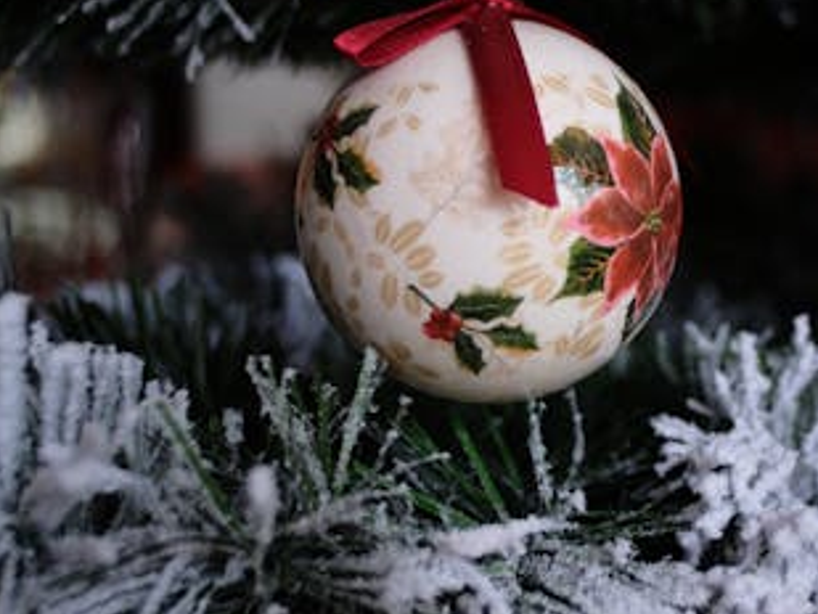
distance from camera to point (416, 178), in centimeters? Return JSON.
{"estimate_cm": 32.2}
what depth is the christmas bauble at pixel (480, 236) at
Use centimeters. Return JSON.
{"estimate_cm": 32.2}
What's the camera depth reading for point (623, 112), in centimeters? Return JSON.
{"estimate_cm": 33.7}
